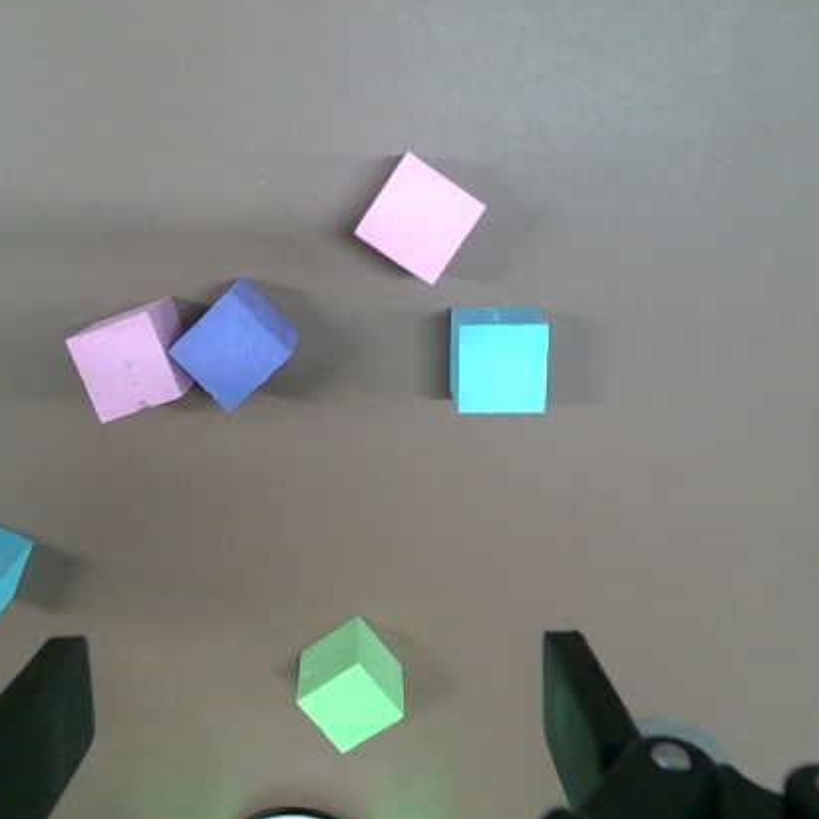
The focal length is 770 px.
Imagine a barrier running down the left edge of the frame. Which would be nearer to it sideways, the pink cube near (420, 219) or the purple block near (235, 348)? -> the purple block
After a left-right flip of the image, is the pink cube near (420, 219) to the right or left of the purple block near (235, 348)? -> left
